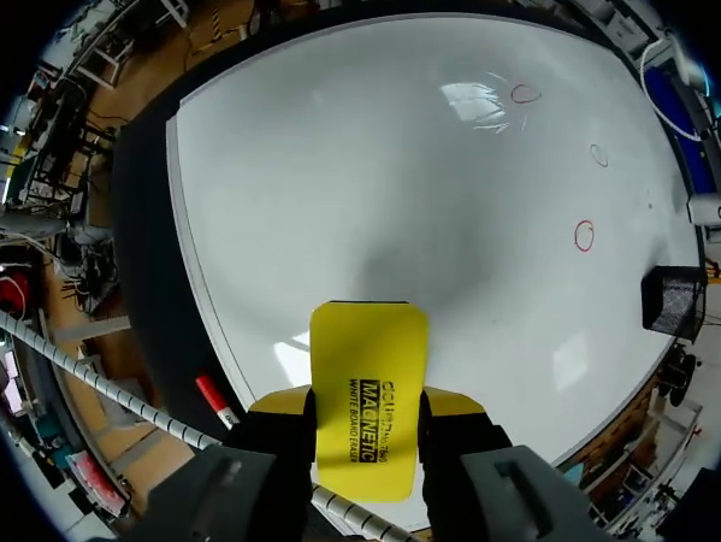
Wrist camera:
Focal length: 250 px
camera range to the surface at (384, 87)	18.4 cm.
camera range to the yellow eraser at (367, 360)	9.1 cm.
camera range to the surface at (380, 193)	18.4 cm.
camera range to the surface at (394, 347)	9.2 cm.
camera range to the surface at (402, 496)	8.3 cm.
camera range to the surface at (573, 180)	17.4 cm.
